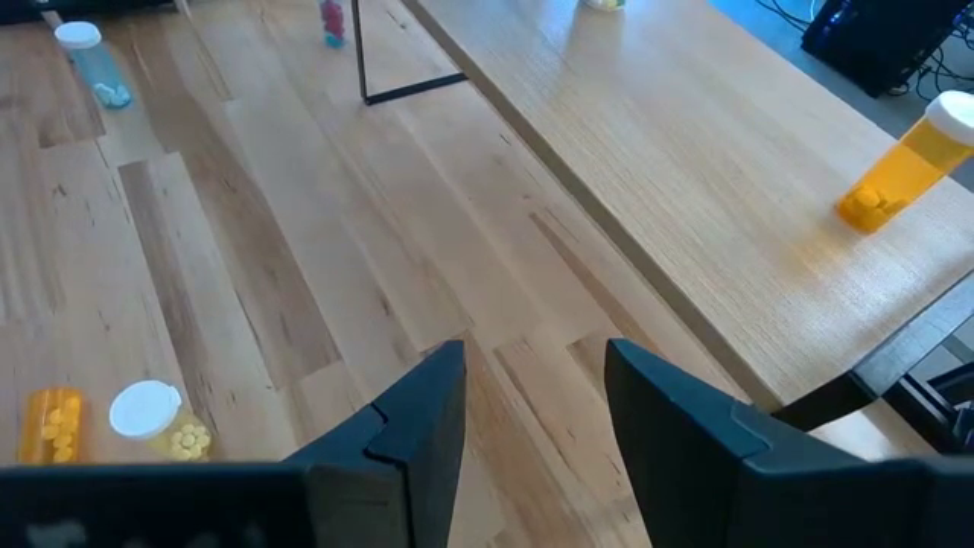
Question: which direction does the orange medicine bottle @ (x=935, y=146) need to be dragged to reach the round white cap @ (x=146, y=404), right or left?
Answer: Left.

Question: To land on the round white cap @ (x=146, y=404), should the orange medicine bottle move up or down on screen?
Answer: Down.

